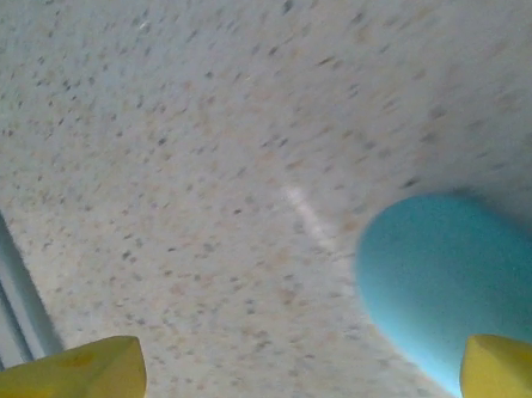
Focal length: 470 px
<question>Where along the depth axis is the teal case located at <468, 289>, counting from the camera?</question>
<answer>About 11.7 cm</answer>
<question>With a tolerance of 3 cm, is the gripper pointed at the teal case located at <468, 289>? (Y/N)</question>
<answer>N</answer>
